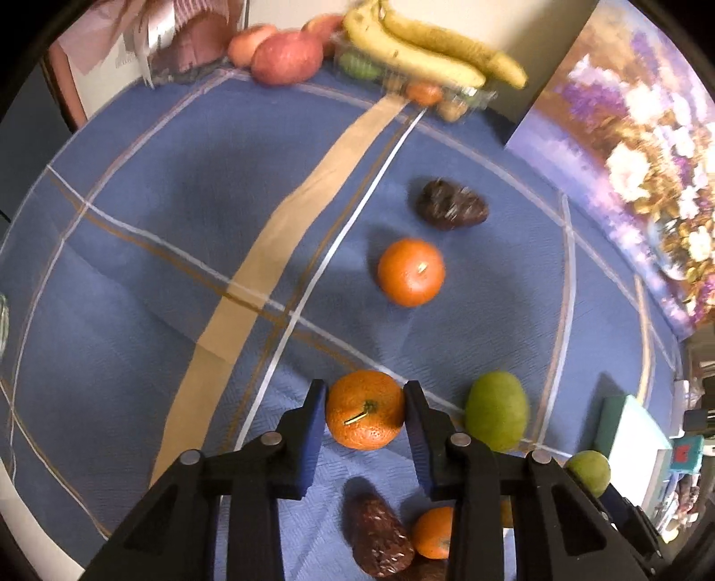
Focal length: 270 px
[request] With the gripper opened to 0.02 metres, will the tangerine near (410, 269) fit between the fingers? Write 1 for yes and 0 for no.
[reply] 0
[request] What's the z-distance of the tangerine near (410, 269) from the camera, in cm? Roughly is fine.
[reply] About 14 centimetres
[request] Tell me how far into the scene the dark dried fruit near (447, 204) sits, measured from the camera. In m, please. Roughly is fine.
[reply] About 0.17 metres
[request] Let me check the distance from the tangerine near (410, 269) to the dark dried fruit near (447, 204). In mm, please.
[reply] About 63 millimetres
